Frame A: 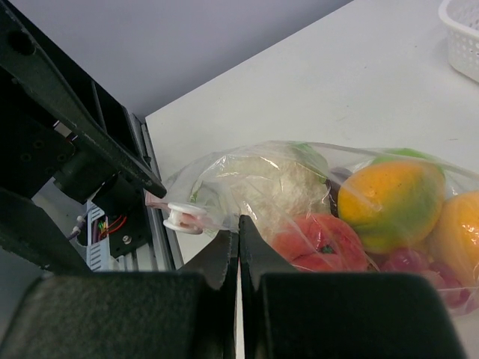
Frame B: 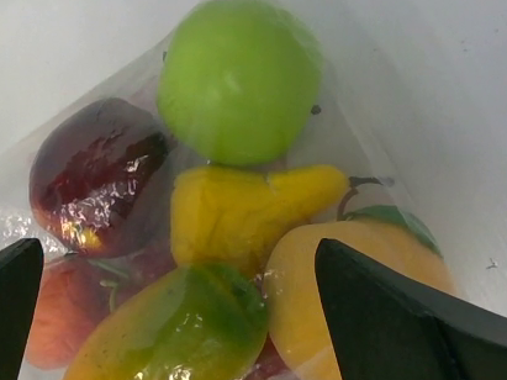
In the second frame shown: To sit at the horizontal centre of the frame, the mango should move right.
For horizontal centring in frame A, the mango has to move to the left.
